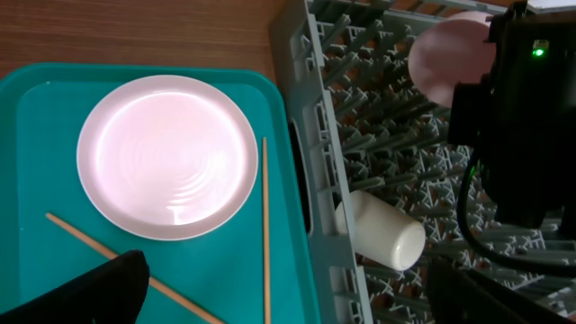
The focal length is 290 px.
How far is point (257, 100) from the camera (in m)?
0.40
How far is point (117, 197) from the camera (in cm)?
30.4
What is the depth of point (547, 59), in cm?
16.4
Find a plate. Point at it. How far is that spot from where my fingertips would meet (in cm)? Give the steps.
Where the fingertips would meet: pixel (285, 266), depth ≈ 9.5 cm
Plate: pixel (166, 157), depth ≈ 33.4 cm
Ahead = object depth − fingertip depth = 33.4 − 9.5 = 23.9 cm
Right of the fingertips ≈ -13.8 cm
Down from the fingertips ≈ -3.9 cm
Total distance = √(ahead² + right² + down²) = √(23.9² + (-13.8)² + (-3.9)²) = 27.9 cm
